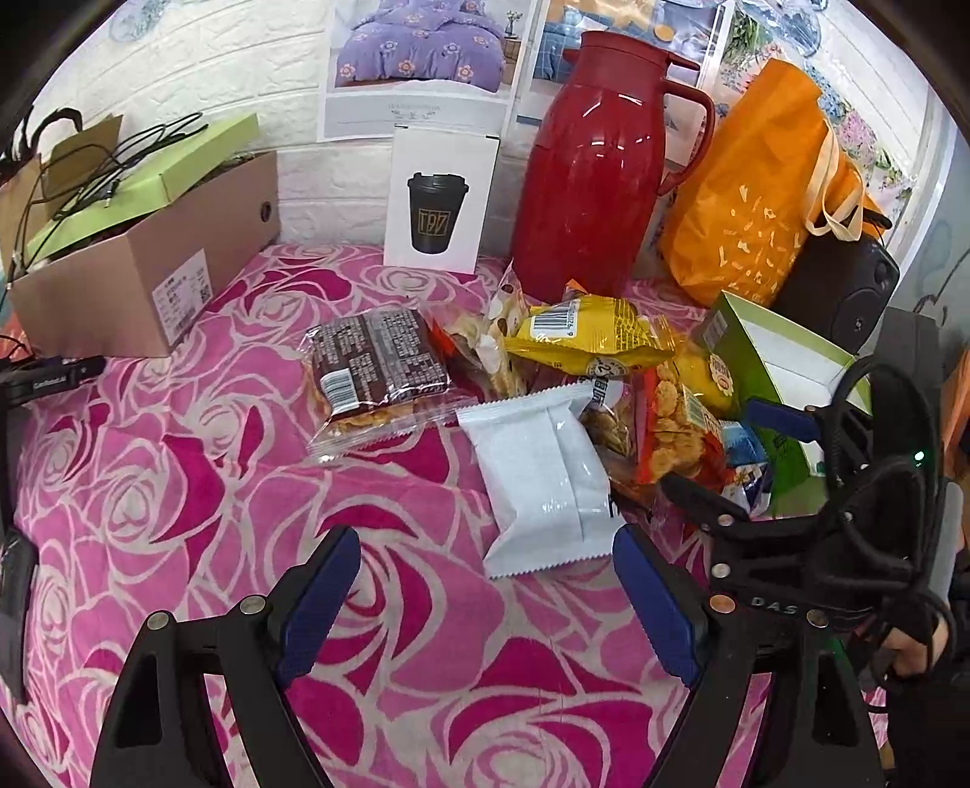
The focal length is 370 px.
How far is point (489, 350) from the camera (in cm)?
20.1
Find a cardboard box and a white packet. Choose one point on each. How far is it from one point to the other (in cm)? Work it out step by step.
Cardboard box: pixel (776, 359), depth ≈ 35.6 cm
White packet: pixel (544, 474), depth ≈ 18.1 cm
Offset across the image ≈ 34.8 cm
Depth offset = 35.6 - 18.1 = 17.5 cm
Distance = √(offset across the image² + depth offset²) = √(34.8² + 17.5²) = 39.0 cm
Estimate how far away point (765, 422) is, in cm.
19.1
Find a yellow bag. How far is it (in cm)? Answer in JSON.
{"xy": [742, 217], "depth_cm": 29.6}
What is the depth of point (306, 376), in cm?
23.2
